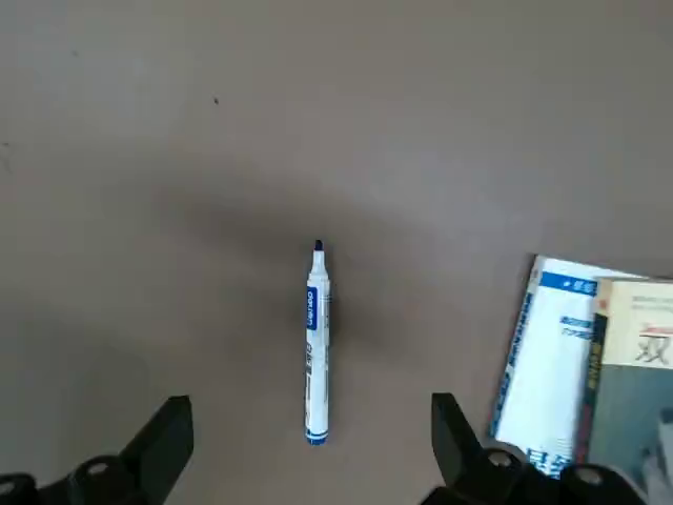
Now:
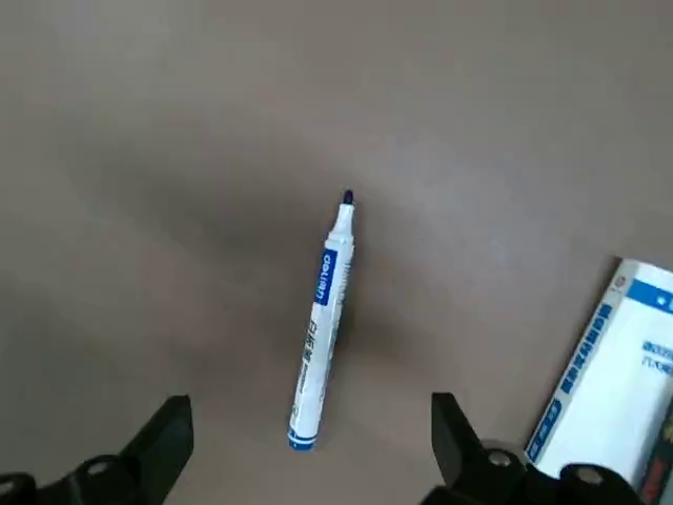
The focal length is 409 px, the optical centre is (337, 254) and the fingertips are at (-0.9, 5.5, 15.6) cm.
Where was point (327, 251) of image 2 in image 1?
[309, 289]
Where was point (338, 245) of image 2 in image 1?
[317, 283]
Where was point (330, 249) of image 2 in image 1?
[311, 287]
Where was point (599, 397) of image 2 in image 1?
[536, 365]
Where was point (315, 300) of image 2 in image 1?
[307, 326]
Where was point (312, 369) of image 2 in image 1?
[315, 381]
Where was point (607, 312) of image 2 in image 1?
[529, 299]
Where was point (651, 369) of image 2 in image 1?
[570, 337]
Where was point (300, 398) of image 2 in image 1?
[309, 403]
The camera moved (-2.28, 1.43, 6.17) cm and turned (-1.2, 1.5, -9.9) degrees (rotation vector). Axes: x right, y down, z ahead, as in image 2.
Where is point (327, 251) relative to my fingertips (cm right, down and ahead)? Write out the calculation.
Same point in image 1: (309, 289)
Lens distortion: small
Without the rotation = (309, 289) rotated by (1.2, -1.5, 9.9) degrees = (293, 274)
Shift in x = 293 − 327 = -34 px
Pixels from centre = 293 − 337 = -44 px
Depth = (focal length × move right − pixels from centre × move ahead) / shift = (409 × (-2.28) − (-44) × 6.17) / (-34) = (-932.52 − (-271.48)) / (-34) = -661.04 / (-34) = 19.4 cm
Right of the camera = (x − centre x) × depth / focal length = (327 − 337) × 19.4 / 409 = -0.5 cm
Down from the camera = (y − centre y) × depth / focal length = (251 − 254) × 19.4 / 409 = -0.1 cm
From the fingertips = (right, down, depth) − fingertips = (-0.5, -0.1, 19.4) − (-0.9, 5.5, 15.6) = (0.4, -5.6, 3.8) cm
Between the fingers? no
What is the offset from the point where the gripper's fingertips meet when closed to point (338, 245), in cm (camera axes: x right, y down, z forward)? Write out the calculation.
Same point in image 1: (317, 283)
Lens distortion: small
Without the rotation = (317, 283) rotated by (1.2, -1.5, 9.9) degrees = (302, 270)
Shift in x = 302 − 338 = -36 px
Pixels from centre = 302 − 337 = -35 px
Depth = (focal length × move right − pixels from centre × move ahead) / shift = (409 × (-2.28) − (-35) × 6.17) / (-36) = (-932.52 − (-215.95)) / (-36) = -716.57 / (-36) = 19.9 cm
Right of the camera = (x − centre x) × depth / focal length = (338 − 337) × 19.9 / 409 = 0.0 cm
Down from the camera = (y − centre y) × depth / focal length = (245 − 254) × 19.9 / 409 = -0.4 cm
From the fingertips = (right, down, depth) − fingertips = (0.0, -0.4, 19.9) − (-0.9, 5.5, 15.6) = (0.9, -5.9, 4.3) cm
Between the fingers? no
